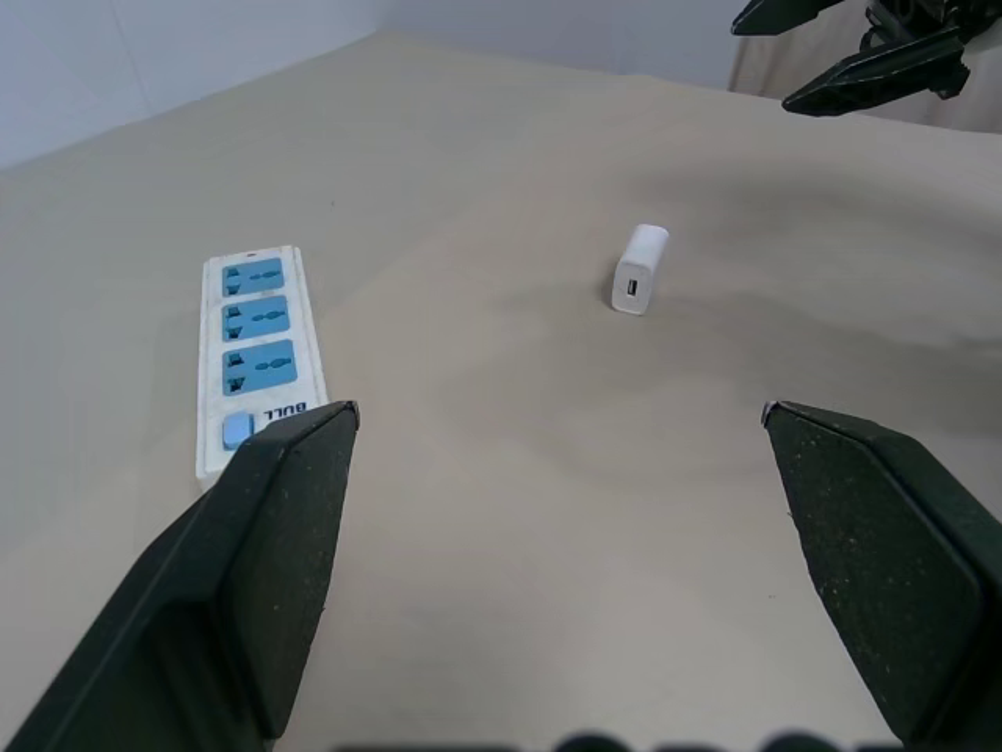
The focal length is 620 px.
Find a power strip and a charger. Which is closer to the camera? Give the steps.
Power strip: pixel (262, 356), depth ≈ 28.1 cm
Charger: pixel (639, 271), depth ≈ 34.5 cm
Comparison: 28.1 < 34.5
Answer: power strip
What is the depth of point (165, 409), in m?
0.304
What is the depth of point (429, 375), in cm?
32.3
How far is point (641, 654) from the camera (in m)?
0.212
